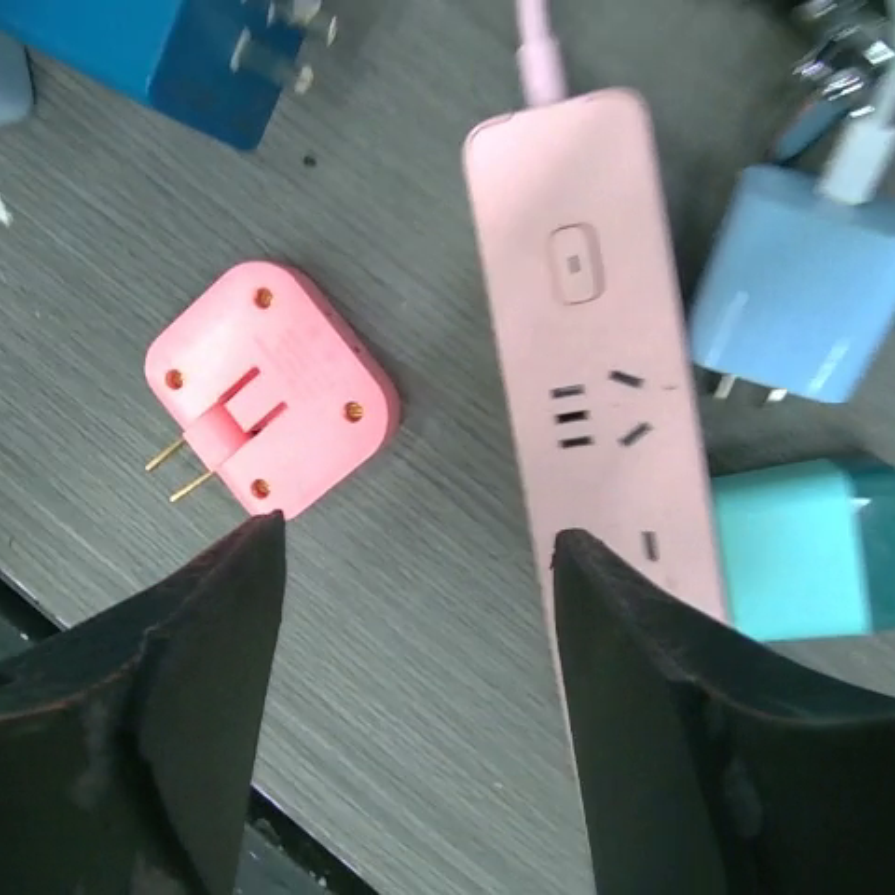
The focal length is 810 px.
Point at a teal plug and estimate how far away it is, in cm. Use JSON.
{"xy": [812, 550], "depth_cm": 19.4}
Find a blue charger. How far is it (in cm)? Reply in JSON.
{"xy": [810, 280], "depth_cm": 17.6}
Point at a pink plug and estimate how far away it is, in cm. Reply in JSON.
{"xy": [267, 388], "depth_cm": 22.5}
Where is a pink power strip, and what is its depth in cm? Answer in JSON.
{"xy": [599, 373], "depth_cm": 19.5}
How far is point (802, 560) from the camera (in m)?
0.195
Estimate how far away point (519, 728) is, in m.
0.244
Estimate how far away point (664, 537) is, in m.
0.199
